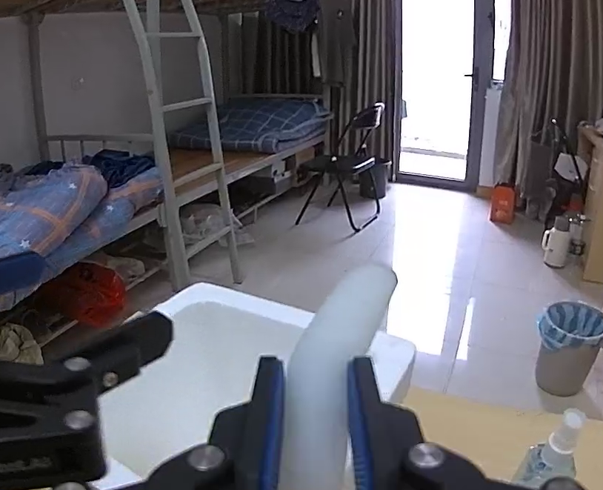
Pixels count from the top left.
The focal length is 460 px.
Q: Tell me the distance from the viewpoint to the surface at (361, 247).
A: about 2.59 meters
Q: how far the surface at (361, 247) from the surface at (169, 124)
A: about 1.77 meters
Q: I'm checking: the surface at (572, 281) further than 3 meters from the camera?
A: no
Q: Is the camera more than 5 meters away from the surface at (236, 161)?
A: no
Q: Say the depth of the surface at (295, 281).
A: about 2.24 meters
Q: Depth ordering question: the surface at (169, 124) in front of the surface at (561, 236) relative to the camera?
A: no
